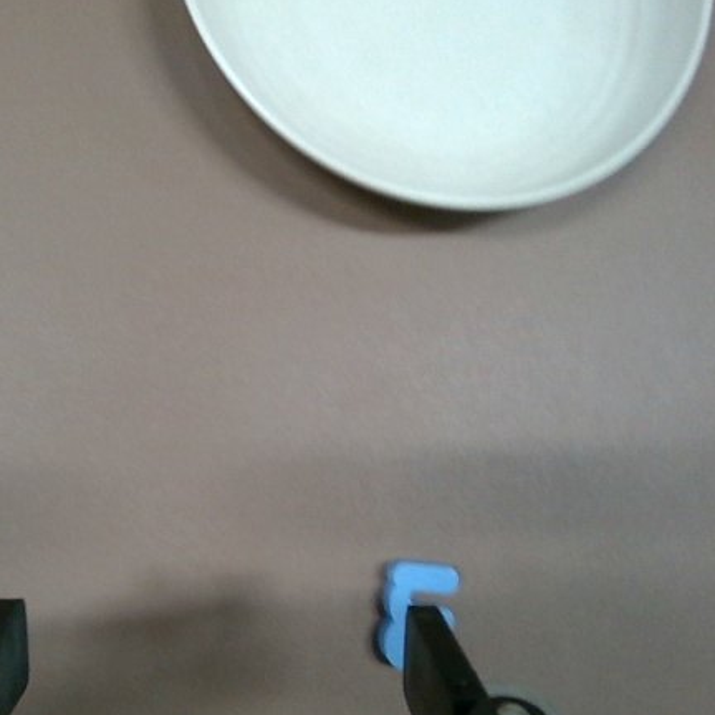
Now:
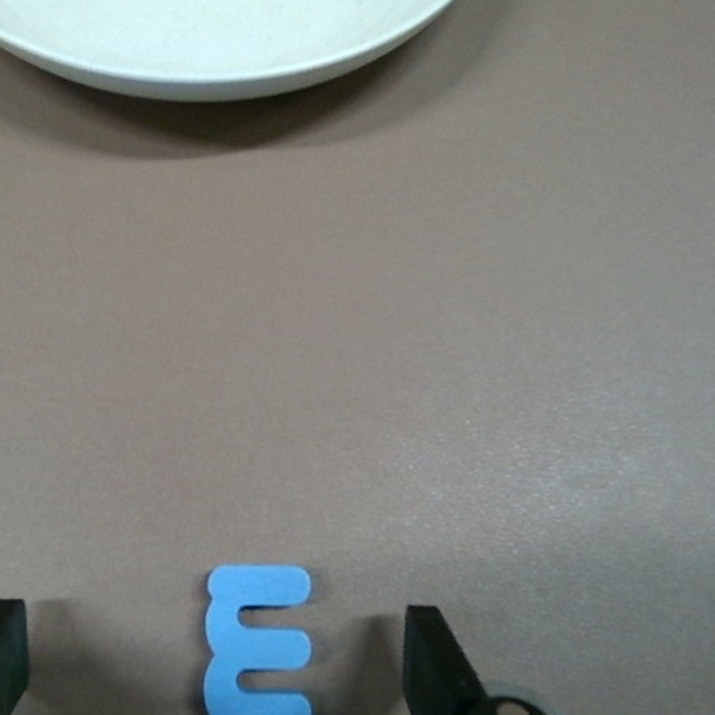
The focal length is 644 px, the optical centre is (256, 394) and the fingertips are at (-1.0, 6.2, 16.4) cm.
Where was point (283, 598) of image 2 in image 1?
[439, 588]
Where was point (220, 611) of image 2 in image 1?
[399, 594]
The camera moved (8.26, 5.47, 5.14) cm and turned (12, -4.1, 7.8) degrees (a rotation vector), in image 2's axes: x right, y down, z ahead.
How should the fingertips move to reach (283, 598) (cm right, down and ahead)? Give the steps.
In image 1: (439, 588)
Lens distortion: small
Without the rotation = (439, 588) rotated by (-12, 4.1, -7.8) degrees = (547, 720)
Disparity in x = 547 - 283 = 264 px
Pixels from centre = 547 - 256 = 291 px
Depth = (focal length · move right - pixels from centre · move ahead) / disparity = (644 · 8.26 - 291 · 5.14) / 264 = (5319.44 - 1495.74) / 264 = 3823.7 / 264 = 14.5 cm
Right of the camera = (x - centre x) · depth / focal length = (283 - 256) · 14.5 / 644 = 0.6 cm
Down from the camera = (y - centre y) · depth / focal length = (598 - 394) · 14.5 / 644 = 4.6 cm
From the fingertips = (right, down, depth) - fingertips = (0.6, 4.6, 14.5) - (-1.0, 6.2, 16.4) = (1.6, -1.6, -1.9) cm
Between the fingers? maybe
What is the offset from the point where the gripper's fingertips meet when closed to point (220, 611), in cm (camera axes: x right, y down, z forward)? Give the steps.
In image 1: (399, 594)
Lens distortion: small
Without the rotation = (399, 594) rotated by (-12, 4.1, -7.8) degrees = (503, 733)
Disparity in x = 503 - 220 = 283 px
Pixels from centre = 503 - 256 = 247 px
Depth = (focal length · move right - pixels from centre · move ahead) / disparity = (644 · 8.26 - 247 · 5.14) / 283 = (5319.44 - 1269.58) / 283 = 4049.86 / 283 = 14.3 cm
Right of the camera = (x - centre x) · depth / focal length = (220 - 256) · 14.3 / 644 = -0.8 cm
Down from the camera = (y - centre y) · depth / focal length = (611 - 394) · 14.3 / 644 = 4.8 cm
From the fingertips = (right, down, depth) - fingertips = (-0.8, 4.8, 14.3) - (-1.0, 6.2, 16.4) = (0.2, -1.4, -2.1) cm
Between the fingers? maybe
